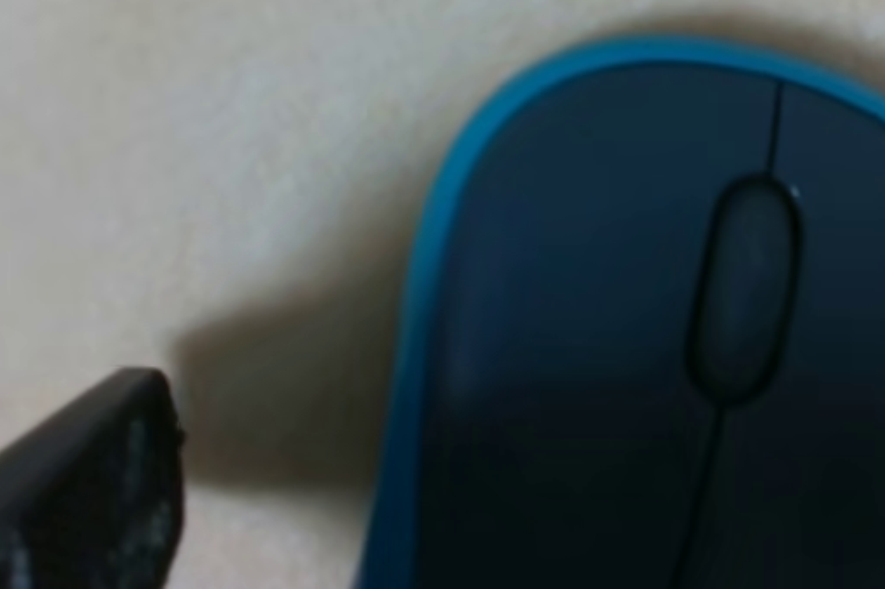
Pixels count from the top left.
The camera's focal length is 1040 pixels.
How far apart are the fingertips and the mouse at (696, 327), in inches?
1.2 in
